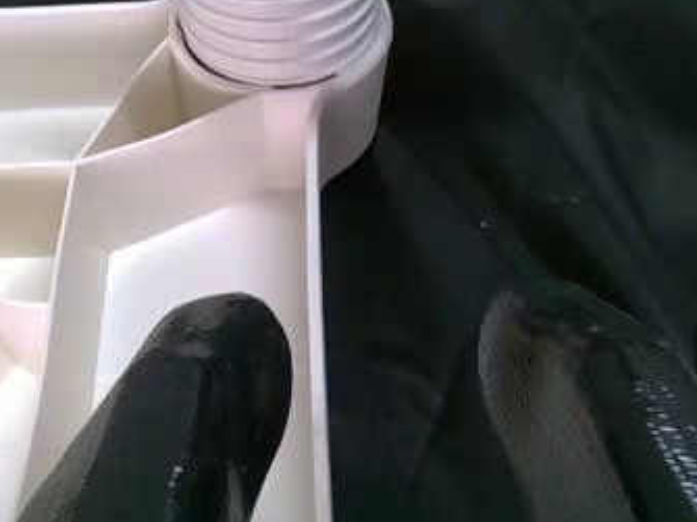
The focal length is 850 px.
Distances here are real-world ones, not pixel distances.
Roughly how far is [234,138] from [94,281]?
0.044 meters

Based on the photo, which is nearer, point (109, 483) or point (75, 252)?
point (109, 483)

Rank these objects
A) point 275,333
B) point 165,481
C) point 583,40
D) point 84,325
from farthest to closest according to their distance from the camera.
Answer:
point 583,40 > point 84,325 > point 275,333 > point 165,481

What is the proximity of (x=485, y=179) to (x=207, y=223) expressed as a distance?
0.076m

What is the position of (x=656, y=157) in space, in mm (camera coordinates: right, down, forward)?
(83, -28, 232)

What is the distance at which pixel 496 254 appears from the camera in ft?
0.690

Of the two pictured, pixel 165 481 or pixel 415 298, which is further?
pixel 415 298

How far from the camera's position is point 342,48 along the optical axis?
18.5cm

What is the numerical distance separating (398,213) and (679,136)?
0.084 metres

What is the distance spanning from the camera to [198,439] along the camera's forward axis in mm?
69

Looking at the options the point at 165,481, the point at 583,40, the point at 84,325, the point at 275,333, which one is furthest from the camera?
the point at 583,40

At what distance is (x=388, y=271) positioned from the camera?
0.675 feet

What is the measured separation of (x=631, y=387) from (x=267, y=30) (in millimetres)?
127

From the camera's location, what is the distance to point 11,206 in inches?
7.08

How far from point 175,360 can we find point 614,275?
154mm

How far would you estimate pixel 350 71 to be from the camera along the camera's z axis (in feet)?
0.628

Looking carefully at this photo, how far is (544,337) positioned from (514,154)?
0.152m

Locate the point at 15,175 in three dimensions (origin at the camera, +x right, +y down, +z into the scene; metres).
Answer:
(-0.069, -0.018, 0.173)

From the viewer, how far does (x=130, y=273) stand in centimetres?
18.7

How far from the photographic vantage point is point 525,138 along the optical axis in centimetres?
23.4

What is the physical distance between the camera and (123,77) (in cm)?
21.4

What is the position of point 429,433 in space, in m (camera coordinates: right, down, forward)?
(0.017, 0.036, 0.177)

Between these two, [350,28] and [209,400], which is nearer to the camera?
[209,400]
